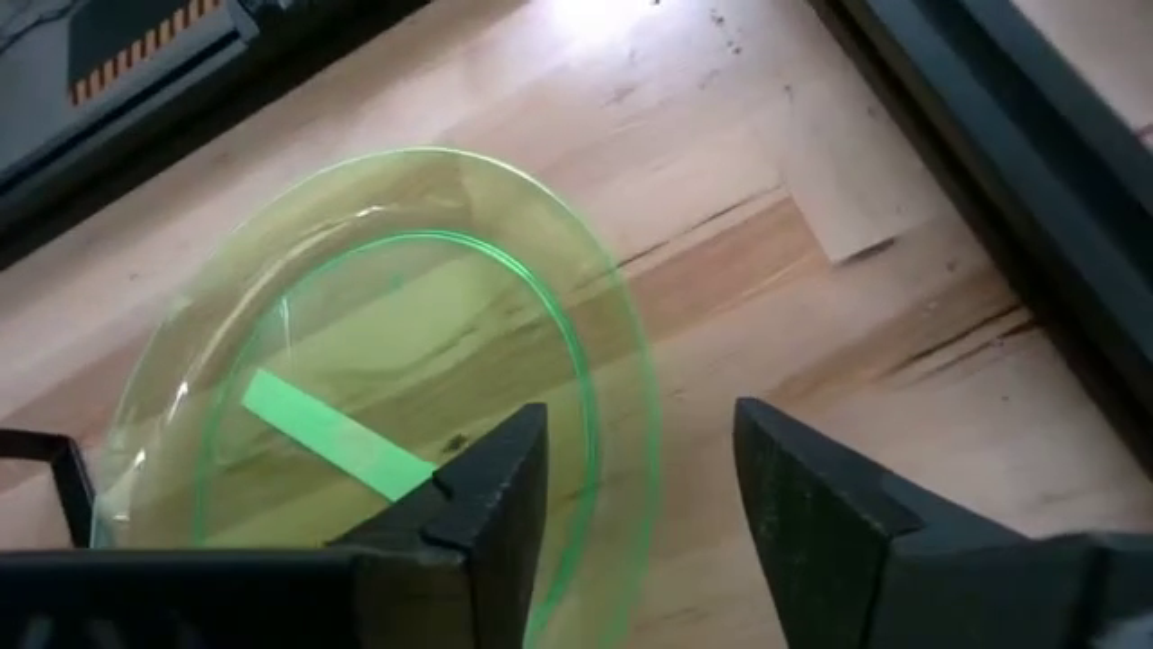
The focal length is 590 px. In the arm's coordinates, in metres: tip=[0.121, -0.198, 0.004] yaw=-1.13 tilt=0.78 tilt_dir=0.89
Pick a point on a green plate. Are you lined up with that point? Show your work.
Green plate: at (390, 343)
Where the gripper would land if lowered vertically: (674, 439)
Error right in the image ≈ -0.077 m
Error up in the image ≈ 0.030 m
Image right, in the arm's axes = (cos(yaw), sin(yaw)) = (cos(-1.13), sin(-1.13)) = (0.427, -0.904)
Image up, in the arm's axes = (-sin(yaw), cos(yaw)) = (0.904, 0.427)
Move = error right × image right + error up × image up = -0.077 × (0.427, -0.904) + 0.030 × (0.904, 0.427) = (-0.006, 0.082) m
New position = tip + move = (0.121, -0.198) + (-0.006, 0.082) = (0.115, -0.116) m
Distance to move = √((-0.006)² + 0.082²) = 0.082 m
Lined up (within 0.02 m)? 0.082 ≥ 0.02, so no
